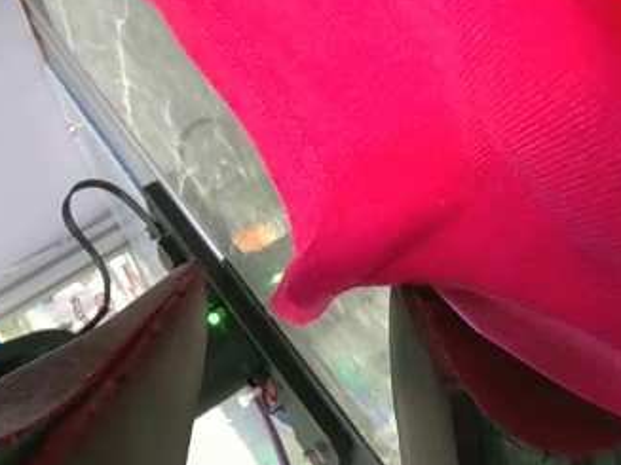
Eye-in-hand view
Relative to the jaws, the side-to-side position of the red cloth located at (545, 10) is 1.0 in to the right.
